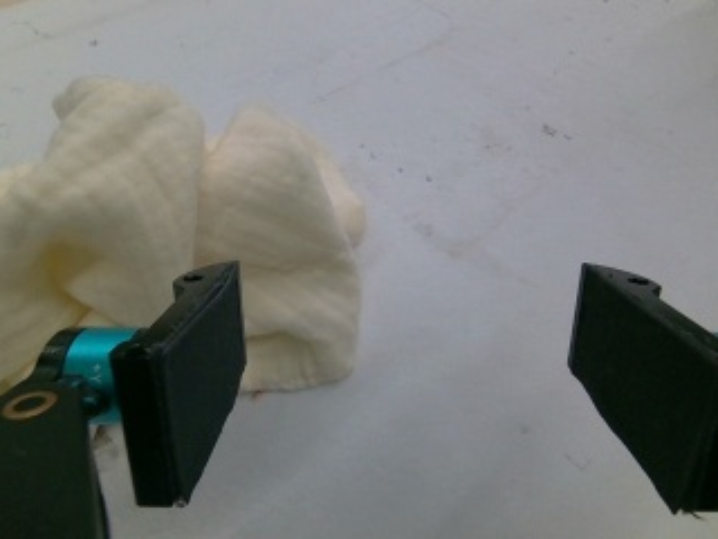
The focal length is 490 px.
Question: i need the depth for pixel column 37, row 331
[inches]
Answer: 5.1

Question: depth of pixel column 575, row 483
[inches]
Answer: 5.7

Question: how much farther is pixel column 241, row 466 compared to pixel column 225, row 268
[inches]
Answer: 2.0

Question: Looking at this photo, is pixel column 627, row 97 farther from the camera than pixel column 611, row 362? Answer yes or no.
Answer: yes

